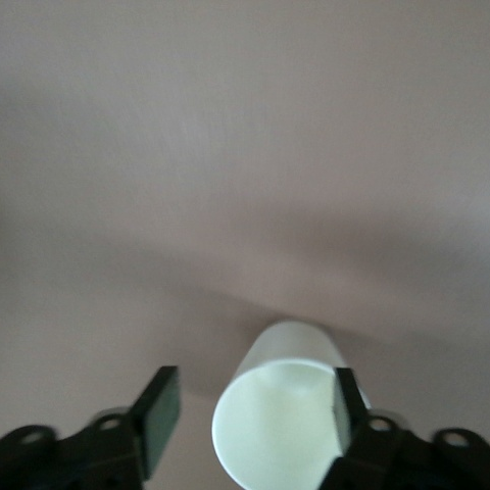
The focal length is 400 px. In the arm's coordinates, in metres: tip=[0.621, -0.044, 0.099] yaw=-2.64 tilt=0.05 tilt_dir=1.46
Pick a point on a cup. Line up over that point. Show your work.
Cup: pixel (275, 438)
Spot straight below the gripper: (262, 360)
Offset right in the image ≈ 0.005 m
Offset up in the image ≈ -0.051 m
Image right, in the arm's axes = (cos(yaw), sin(yaw)) = (cos(-2.64), sin(-2.64)) = (-0.877, -0.481)
Image up, in the arm's axes = (-sin(yaw), cos(yaw)) = (0.481, -0.877)
Move = offset right * image right + offset up * image up = 0.005 * (-0.877, -0.481) + (-0.051) * (0.481, -0.877) = (-0.029, 0.042) m
Target = tip + move = (0.621, -0.044) + (-0.029, 0.042) = (0.592, -0.002) m
Distance to move = sqrt((-0.029)^2 + 0.042^2) = 0.051 m
Lined up to begin with (within 0.02 m)? 0.051 >= 0.02, so no
